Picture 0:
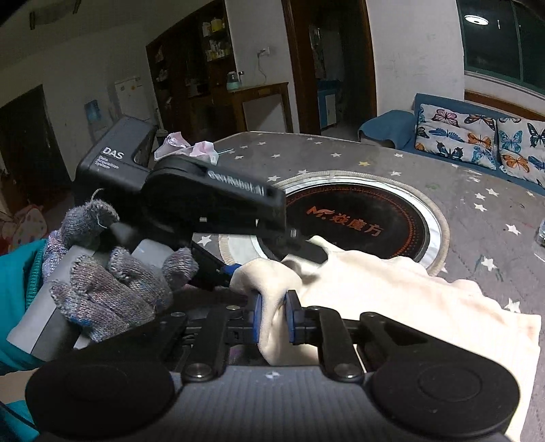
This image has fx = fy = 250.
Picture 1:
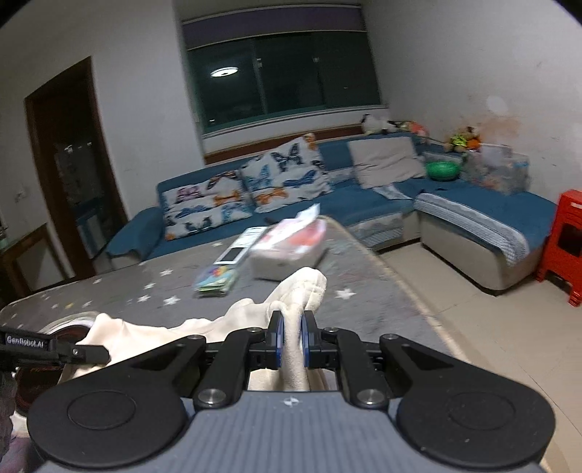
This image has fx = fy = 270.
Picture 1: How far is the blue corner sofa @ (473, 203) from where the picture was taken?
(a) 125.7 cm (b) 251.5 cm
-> a
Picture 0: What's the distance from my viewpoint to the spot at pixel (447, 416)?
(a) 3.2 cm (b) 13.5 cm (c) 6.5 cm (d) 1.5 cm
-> a
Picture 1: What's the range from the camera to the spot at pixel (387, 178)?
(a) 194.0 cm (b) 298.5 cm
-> a
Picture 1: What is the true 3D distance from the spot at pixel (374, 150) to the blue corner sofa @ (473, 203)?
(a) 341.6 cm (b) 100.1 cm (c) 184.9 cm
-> b
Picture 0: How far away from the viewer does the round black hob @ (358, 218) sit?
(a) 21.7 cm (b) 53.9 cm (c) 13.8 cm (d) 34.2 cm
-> d
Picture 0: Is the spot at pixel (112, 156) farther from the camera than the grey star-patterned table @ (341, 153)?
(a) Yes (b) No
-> b
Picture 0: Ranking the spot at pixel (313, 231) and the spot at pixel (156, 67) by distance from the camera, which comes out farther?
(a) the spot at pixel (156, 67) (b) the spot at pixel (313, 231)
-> a
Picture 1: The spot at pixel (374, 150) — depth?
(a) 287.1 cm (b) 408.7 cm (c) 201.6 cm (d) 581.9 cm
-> c
